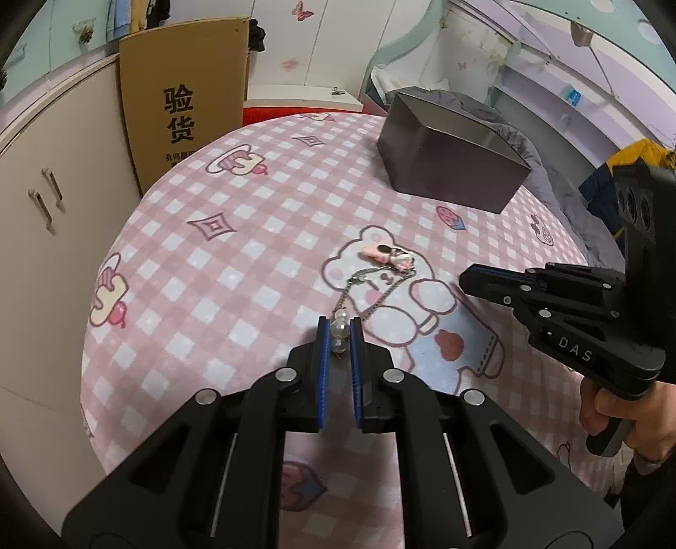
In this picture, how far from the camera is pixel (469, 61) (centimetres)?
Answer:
134.8 cm
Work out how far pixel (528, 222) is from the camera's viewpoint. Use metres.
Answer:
0.266 m
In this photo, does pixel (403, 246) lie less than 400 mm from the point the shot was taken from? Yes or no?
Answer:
Yes
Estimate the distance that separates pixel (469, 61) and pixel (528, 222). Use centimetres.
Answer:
195.0 cm
